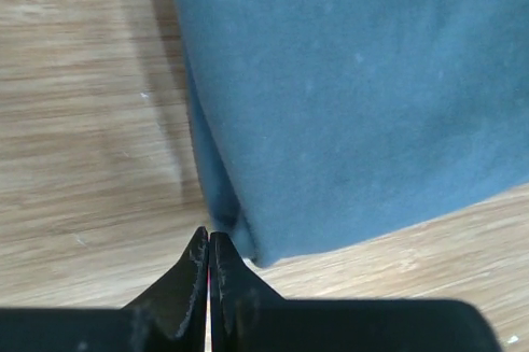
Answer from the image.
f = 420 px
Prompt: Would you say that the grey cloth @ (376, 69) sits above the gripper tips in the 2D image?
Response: yes

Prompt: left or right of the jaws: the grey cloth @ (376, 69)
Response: right

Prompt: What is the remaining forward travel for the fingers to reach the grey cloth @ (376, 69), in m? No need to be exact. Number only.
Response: 0.03

